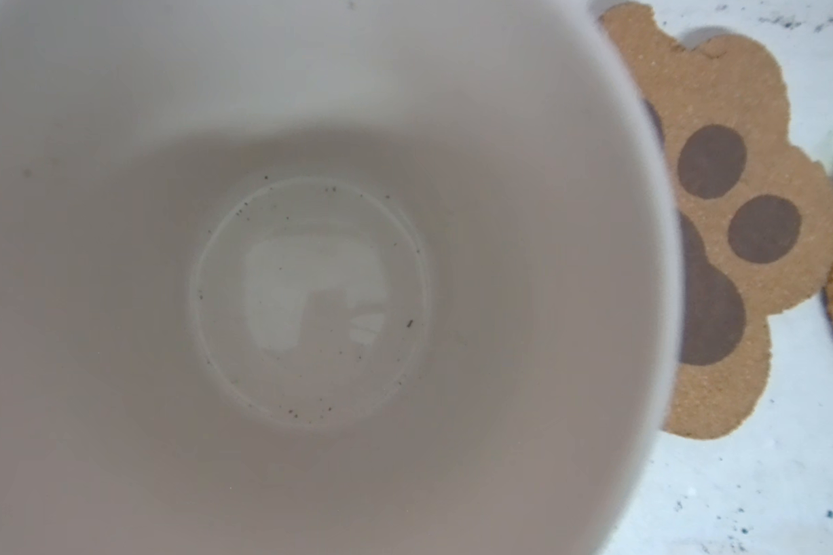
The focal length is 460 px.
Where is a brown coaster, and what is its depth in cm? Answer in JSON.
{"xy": [758, 199], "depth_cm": 14.5}
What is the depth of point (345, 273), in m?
0.131
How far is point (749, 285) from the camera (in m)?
0.144
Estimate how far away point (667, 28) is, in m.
0.152
